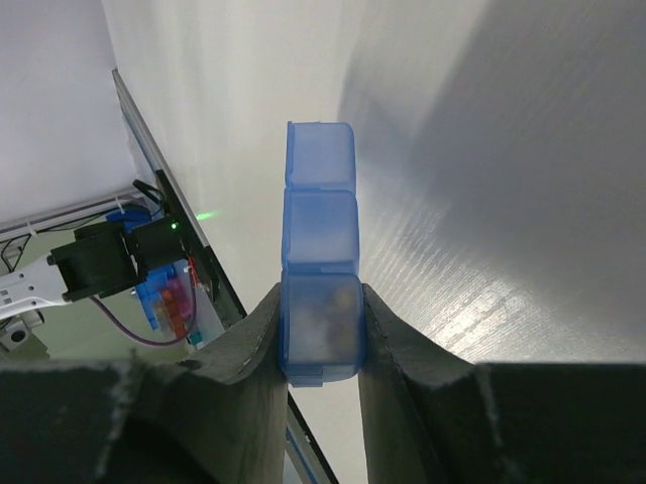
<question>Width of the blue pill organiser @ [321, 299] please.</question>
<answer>approximately 22 mm</answer>
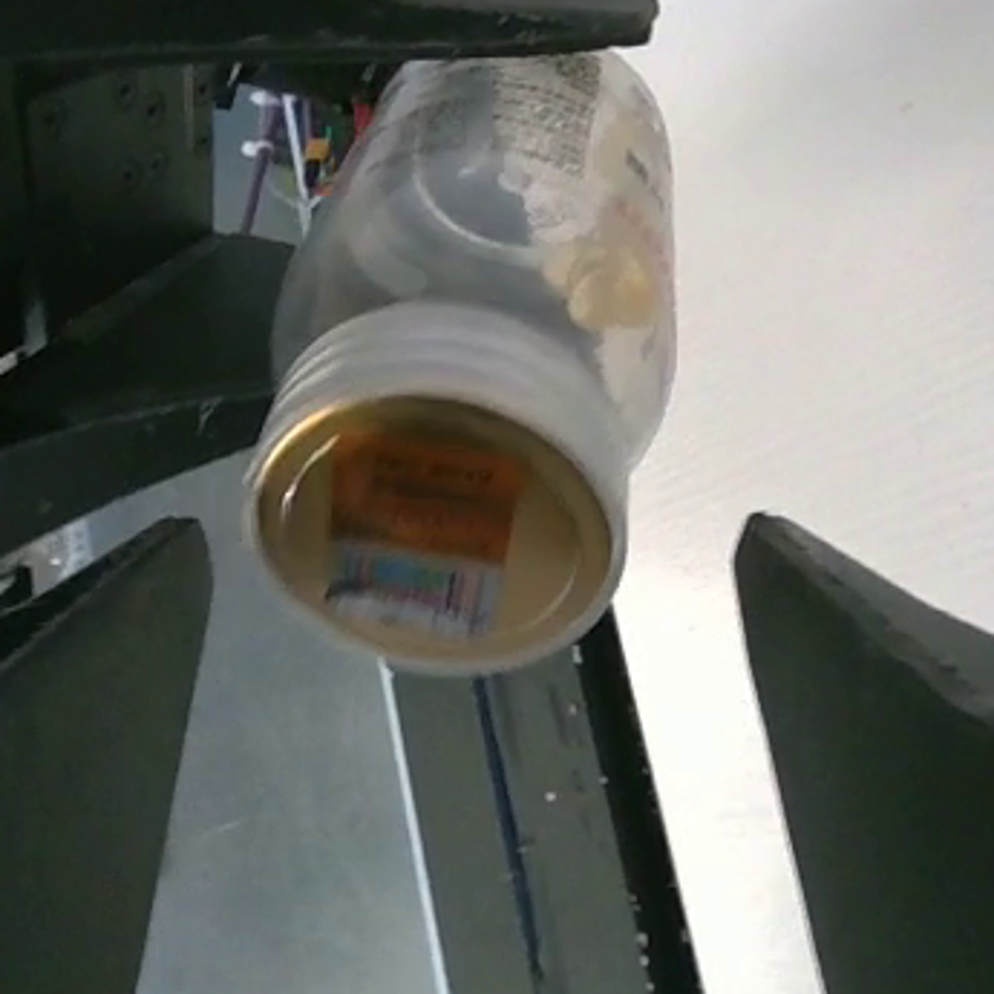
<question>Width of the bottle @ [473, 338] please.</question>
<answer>approximately 49 mm</answer>
